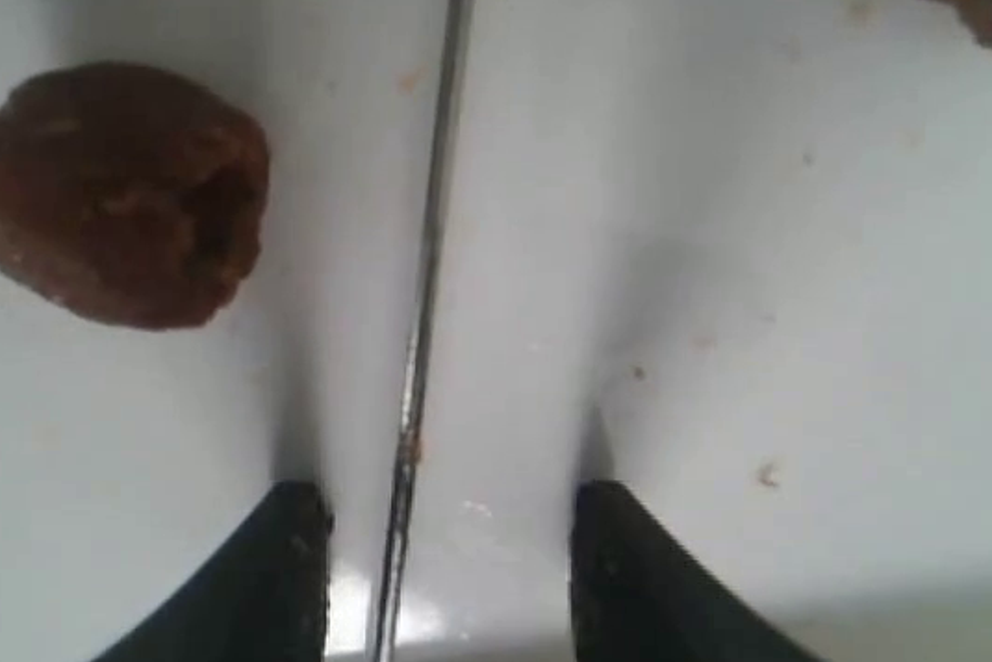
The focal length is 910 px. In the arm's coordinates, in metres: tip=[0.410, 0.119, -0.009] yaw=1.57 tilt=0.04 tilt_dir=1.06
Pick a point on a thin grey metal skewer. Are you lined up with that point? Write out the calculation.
Thin grey metal skewer: pixel (406, 429)
Where the gripper would land: (455, 549)
Offset right in the image ≈ -0.007 m
Offset up in the image ≈ 0.018 m
Image right, in the arm's axes = (cos(yaw), sin(yaw)) = (cos(1.57), sin(1.57)) = (0.001, 1.000)
Image up, in the arm's axes = (-sin(yaw), cos(yaw)) = (-1.000, 0.001)
Move = offset right × image right + offset up × image up = -0.007 × (0.001, 1.000) + 0.018 × (-1.000, 0.001) = (-0.018, -0.007) m
Target = tip + move = (0.410, 0.119) + (-0.018, -0.007) = (0.392, 0.112) m
Distance to move = √((-0.018)² + (-0.007)²) = 0.019 m
Lined up (within 0.02 m)? 0.019 < 0.02, so yes
